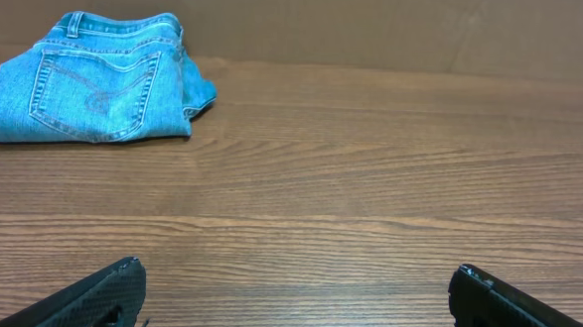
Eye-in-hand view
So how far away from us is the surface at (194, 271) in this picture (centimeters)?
25.9 cm
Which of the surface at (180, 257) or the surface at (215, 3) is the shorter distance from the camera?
the surface at (180, 257)
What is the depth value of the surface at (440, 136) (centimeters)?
44.5 cm
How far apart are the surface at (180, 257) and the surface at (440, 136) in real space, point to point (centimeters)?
36.7 cm
